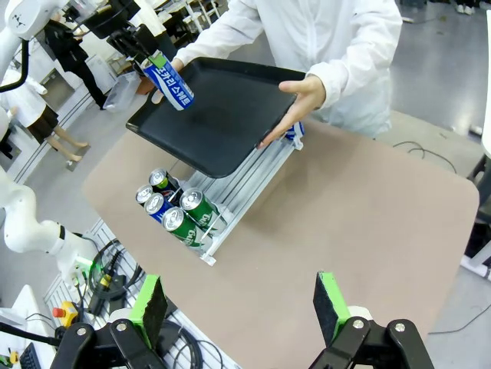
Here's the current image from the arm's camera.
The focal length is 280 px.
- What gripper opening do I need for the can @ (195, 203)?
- 0.048 metres
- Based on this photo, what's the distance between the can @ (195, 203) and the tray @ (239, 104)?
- 0.235 metres
